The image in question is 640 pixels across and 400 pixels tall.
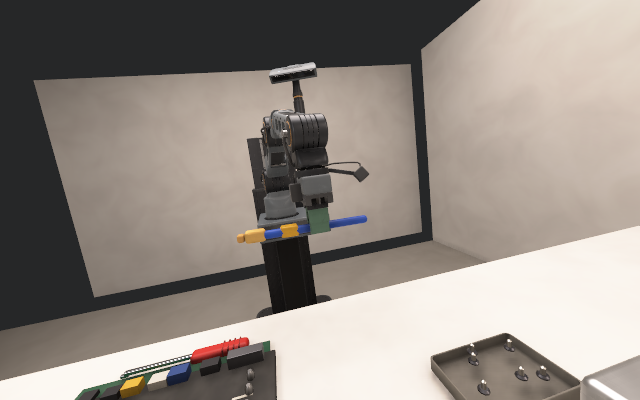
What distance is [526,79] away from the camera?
1.59 meters

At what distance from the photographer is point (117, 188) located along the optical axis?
7.817 ft

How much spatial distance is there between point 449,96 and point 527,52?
0.71 m

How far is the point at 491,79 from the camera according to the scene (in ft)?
6.00

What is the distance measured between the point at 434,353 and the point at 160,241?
2.90 meters

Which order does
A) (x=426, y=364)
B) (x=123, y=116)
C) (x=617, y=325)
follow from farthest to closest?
(x=123, y=116) > (x=617, y=325) > (x=426, y=364)

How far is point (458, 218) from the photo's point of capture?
238.1cm

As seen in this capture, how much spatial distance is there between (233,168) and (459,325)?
256.2cm

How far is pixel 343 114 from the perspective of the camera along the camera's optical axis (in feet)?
9.15

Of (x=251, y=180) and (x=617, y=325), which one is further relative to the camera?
(x=251, y=180)

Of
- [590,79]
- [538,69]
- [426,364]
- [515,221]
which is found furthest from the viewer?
[515,221]

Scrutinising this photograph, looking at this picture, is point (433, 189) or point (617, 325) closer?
point (617, 325)

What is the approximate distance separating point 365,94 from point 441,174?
4.312 feet

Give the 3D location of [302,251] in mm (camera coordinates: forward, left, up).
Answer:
(1270, 97, -286)

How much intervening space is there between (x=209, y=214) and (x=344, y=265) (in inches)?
63.45

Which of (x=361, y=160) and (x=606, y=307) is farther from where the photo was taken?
(x=361, y=160)

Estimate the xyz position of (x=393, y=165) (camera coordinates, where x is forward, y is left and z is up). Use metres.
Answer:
(2.997, -0.961, 0.451)

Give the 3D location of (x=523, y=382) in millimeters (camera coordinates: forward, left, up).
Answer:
(316, -281, -252)

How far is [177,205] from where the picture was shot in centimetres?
251.7

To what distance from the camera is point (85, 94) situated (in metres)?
2.24

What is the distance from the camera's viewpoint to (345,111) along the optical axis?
2.79 m

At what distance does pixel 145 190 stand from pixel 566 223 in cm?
359.9

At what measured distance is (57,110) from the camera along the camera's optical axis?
221.0 cm
